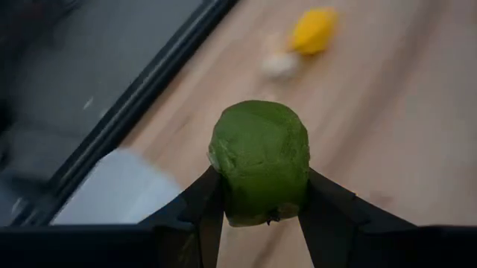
Is the green oval fruit @ (258, 150) wider than a width of 60 millimetres?
Answer: nope
i need to know: does the yellow fruit @ (314, 32) go farther from the camera or closer to the camera when it's moved to the green oval fruit @ (258, 150)?
Answer: closer
With respect to the picture, does the yellow fruit @ (314, 32) head down or up to reach the green oval fruit @ (258, 150)?
Answer: down
